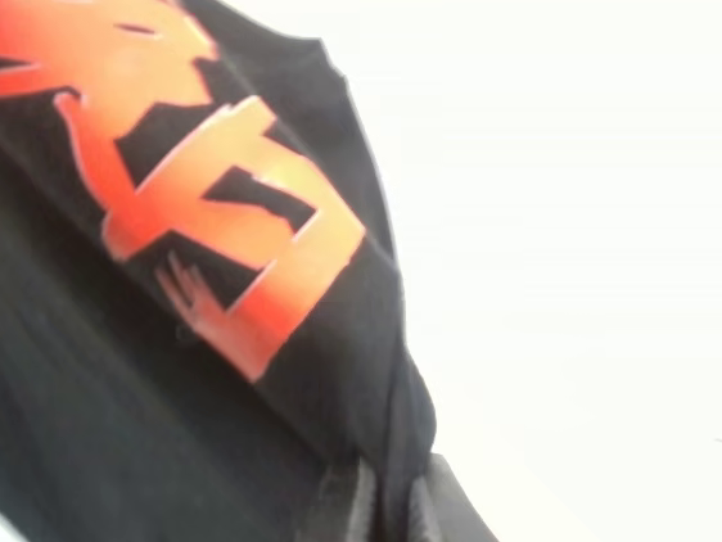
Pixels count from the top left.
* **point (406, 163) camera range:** 0.397m
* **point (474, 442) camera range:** 0.411m
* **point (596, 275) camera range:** 0.446m
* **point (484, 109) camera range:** 0.414m
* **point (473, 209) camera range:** 0.412m
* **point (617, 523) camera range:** 0.446m
